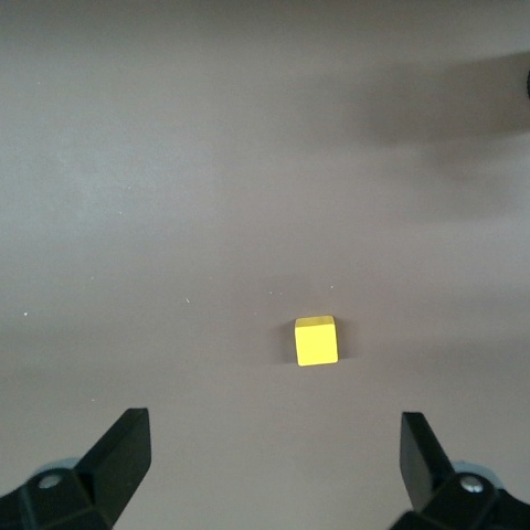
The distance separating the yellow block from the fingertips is 35.8 cm.
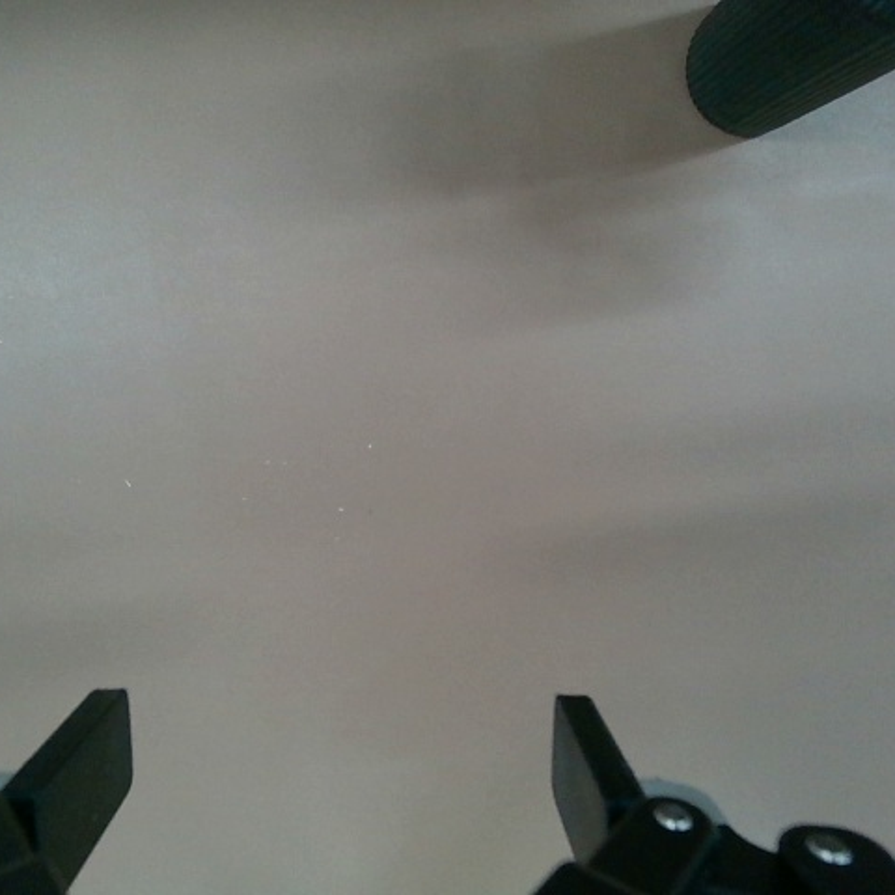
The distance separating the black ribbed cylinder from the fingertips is 44.1 cm.
